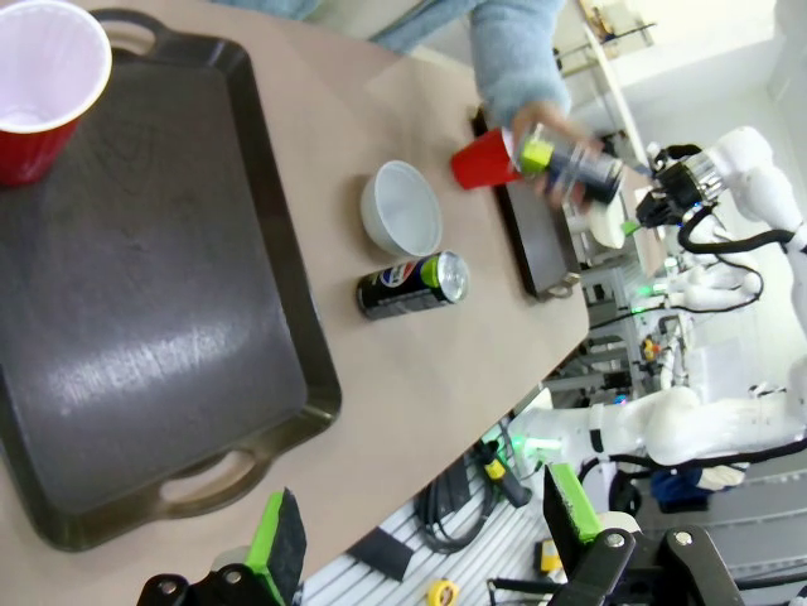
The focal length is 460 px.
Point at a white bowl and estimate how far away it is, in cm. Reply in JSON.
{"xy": [401, 217], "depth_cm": 57.0}
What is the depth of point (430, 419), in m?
0.614
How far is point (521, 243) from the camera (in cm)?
84.8
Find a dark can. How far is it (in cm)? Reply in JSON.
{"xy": [430, 283], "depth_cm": 44.1}
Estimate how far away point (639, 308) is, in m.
2.479
